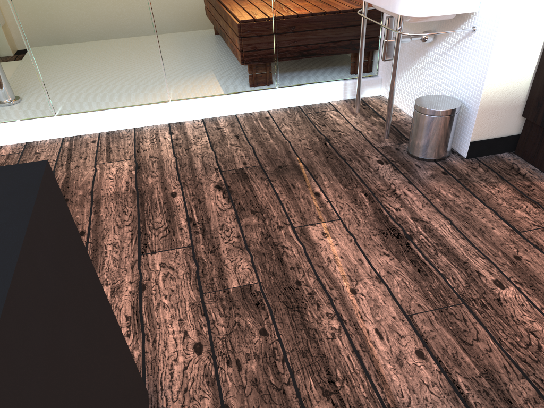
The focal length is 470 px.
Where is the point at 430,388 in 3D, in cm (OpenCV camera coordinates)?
(45, 47, 134)

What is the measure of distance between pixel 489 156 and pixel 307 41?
1286 mm

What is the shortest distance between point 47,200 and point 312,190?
61.0 inches

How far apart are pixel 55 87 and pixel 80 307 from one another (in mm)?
2272

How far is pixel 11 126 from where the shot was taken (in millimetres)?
2756

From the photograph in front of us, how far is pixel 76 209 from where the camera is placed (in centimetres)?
218

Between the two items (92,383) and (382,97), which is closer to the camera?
(92,383)

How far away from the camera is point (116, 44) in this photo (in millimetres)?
2658

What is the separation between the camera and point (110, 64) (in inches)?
107

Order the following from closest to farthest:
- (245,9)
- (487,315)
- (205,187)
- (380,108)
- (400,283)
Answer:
(487,315)
(400,283)
(205,187)
(245,9)
(380,108)

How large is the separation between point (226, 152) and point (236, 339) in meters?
1.33

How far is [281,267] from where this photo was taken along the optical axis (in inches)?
70.1

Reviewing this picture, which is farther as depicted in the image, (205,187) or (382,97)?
(382,97)

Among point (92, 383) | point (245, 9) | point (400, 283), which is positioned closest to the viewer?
point (92, 383)

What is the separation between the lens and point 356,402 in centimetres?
132

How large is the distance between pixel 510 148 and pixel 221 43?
1715 millimetres

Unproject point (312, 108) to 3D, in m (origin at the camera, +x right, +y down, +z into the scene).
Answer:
(0.26, -0.75, 3.07)

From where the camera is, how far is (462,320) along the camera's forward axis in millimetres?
1529

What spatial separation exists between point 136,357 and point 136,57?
189 centimetres

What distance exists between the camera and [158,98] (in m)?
2.89

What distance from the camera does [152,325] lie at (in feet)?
5.17

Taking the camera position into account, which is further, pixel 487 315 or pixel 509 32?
pixel 509 32

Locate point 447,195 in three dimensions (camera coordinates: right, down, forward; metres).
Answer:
(0.79, -0.12, 2.13)
